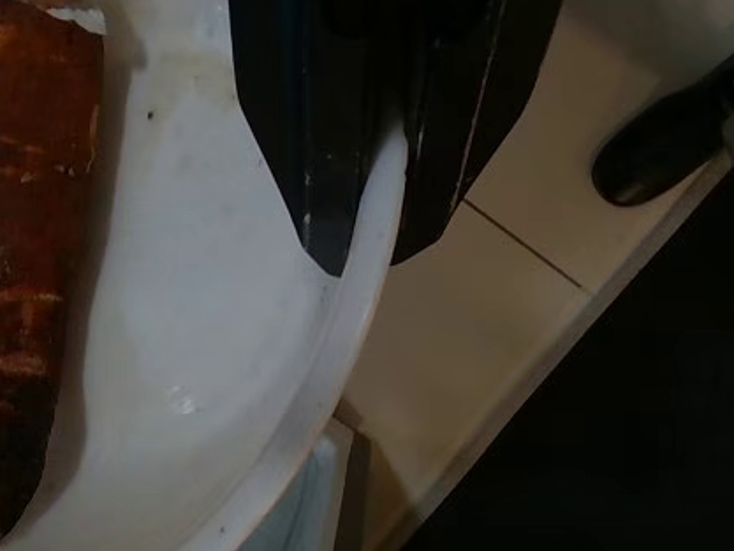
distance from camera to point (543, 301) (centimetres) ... 71.4
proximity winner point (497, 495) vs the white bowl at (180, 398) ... white bowl at (180, 398)
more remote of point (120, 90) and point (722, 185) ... point (722, 185)
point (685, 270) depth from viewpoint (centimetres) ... 70.2
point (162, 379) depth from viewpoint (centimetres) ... 13.3
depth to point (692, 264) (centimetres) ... 70.1
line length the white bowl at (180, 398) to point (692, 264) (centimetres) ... 66.9
